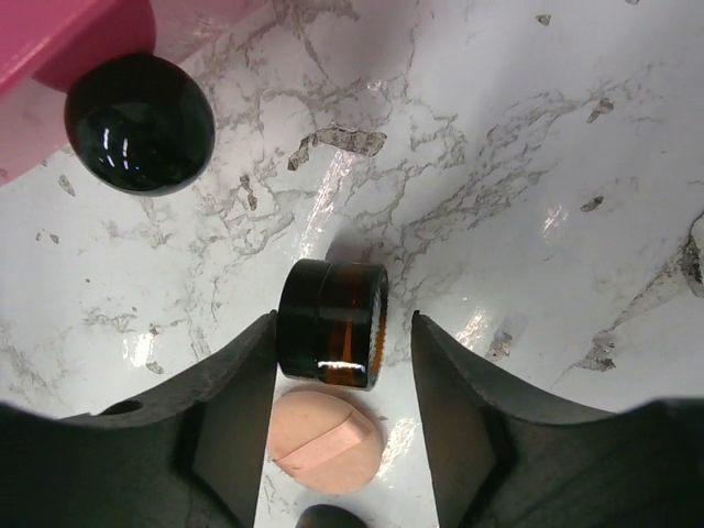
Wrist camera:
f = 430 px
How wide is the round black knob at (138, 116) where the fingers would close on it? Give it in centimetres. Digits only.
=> 2.9
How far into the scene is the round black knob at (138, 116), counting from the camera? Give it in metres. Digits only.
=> 0.085
